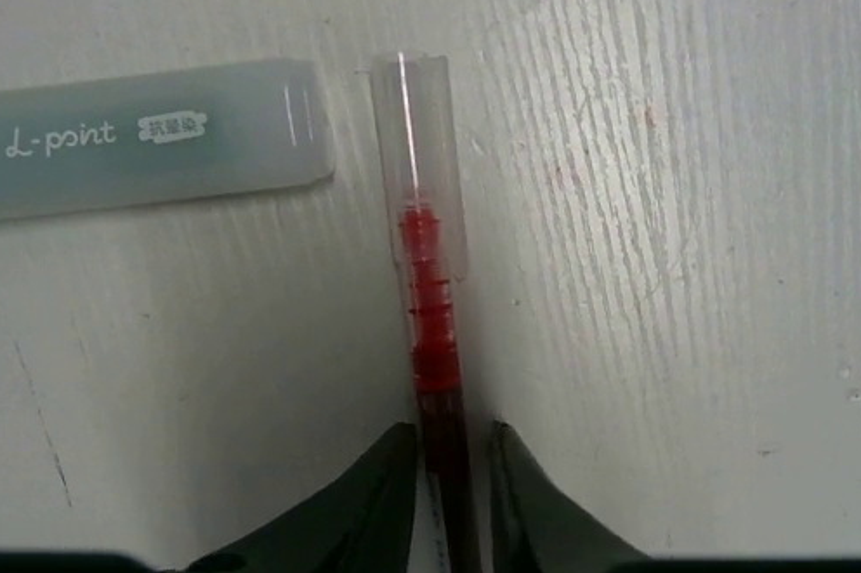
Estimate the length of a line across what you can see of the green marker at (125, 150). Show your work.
Physical span ≈ 2.6 cm
Endpoints: (117, 78), (132, 207)
Span in pixels = √((132 - 117)² + (207 - 78)²) = 130 px
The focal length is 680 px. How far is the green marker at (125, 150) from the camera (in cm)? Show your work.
Depth = focal length × physical span / span in pixels = 680 × 2.6 / 130 = 13.6 cm
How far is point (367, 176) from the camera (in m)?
0.139
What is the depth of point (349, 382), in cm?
14.7
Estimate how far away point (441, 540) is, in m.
0.146
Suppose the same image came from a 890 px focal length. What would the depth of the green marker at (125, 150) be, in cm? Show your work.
Depth = focal length × physical span / span in pixels = 890 × 2.6 / 130 = 17.8 cm
